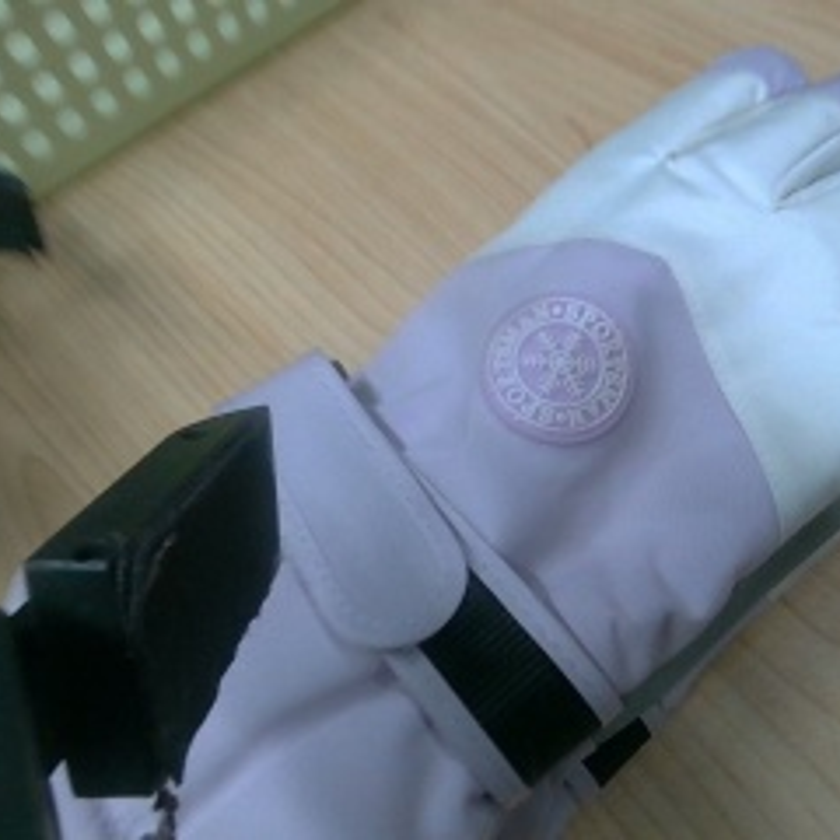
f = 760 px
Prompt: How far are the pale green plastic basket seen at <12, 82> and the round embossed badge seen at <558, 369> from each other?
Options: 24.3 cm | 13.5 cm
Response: 24.3 cm

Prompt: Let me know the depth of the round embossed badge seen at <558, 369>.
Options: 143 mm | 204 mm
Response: 143 mm

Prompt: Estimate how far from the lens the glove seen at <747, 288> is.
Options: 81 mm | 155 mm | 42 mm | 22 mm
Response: 155 mm

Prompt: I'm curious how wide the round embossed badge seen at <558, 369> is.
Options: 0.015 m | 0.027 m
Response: 0.027 m

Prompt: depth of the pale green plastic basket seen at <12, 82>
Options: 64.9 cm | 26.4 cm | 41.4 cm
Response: 26.4 cm

